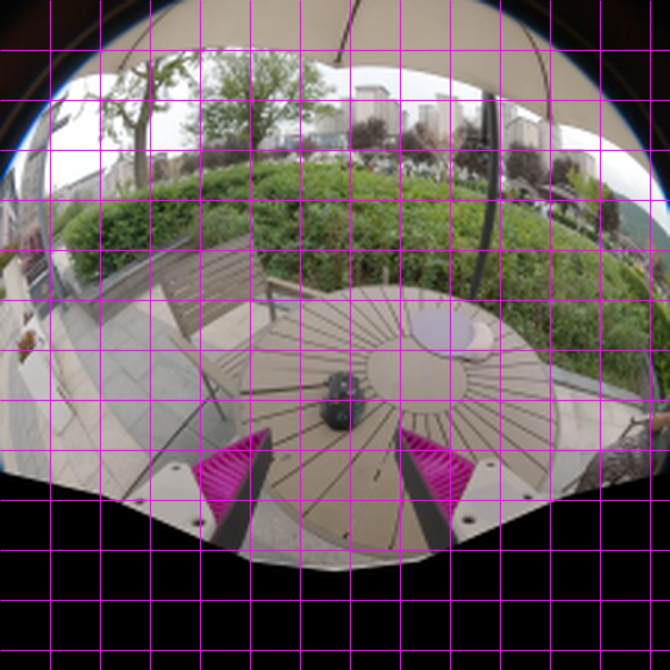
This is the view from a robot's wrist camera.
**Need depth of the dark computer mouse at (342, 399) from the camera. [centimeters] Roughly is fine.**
46 centimetres

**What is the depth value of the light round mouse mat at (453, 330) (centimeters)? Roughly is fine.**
70 centimetres

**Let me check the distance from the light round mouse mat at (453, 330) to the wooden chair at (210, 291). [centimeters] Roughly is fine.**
93 centimetres

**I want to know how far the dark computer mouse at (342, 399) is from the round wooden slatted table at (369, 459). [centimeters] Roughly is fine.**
12 centimetres

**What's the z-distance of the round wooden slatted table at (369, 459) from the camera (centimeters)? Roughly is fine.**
41 centimetres

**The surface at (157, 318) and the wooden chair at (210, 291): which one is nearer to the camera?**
the wooden chair at (210, 291)

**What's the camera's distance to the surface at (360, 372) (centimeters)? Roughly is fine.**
58 centimetres

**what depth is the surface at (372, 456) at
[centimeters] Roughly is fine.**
42 centimetres

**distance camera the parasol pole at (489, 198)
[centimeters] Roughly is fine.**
88 centimetres

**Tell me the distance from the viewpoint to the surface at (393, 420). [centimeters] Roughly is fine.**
48 centimetres

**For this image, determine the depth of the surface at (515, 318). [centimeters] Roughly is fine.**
178 centimetres

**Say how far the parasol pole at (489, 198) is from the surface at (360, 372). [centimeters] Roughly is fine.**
96 centimetres

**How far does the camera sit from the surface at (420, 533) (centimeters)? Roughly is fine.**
29 centimetres

